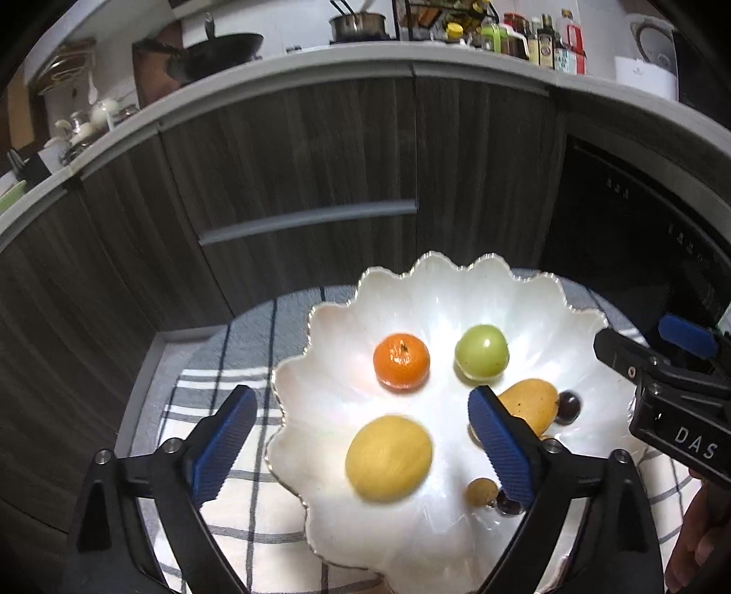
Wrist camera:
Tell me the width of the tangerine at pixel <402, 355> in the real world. 46 millimeters
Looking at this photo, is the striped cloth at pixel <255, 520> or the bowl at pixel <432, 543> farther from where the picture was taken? The striped cloth
